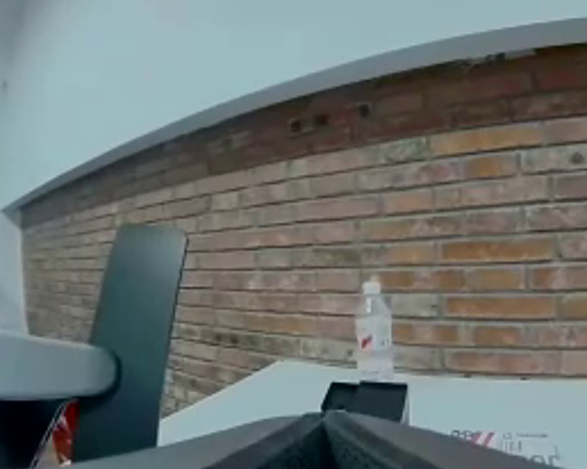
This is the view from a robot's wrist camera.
If I'm looking through this camera, how far away is pixel x=476, y=262?
=> 66.2 cm
At what distance from the camera does pixel x=58, y=376 appear?
=> 14.3 cm
I need the actual distance from pixel x=319, y=187 to pixel x=80, y=124, not the on-screen one.
=> 113.1 cm
Pixel x=528, y=94 — depth?
=> 60.4 cm
For this image, determine the depth of pixel x=292, y=233.
=> 91.2 cm
i need the depth for pixel x=319, y=187
=> 87.0 cm
Judging from the image, how far is pixel x=292, y=233 from pixel x=85, y=1?
=> 165.9 cm
What's the distance from my viewpoint to pixel x=80, y=124?
=> 132.6 cm
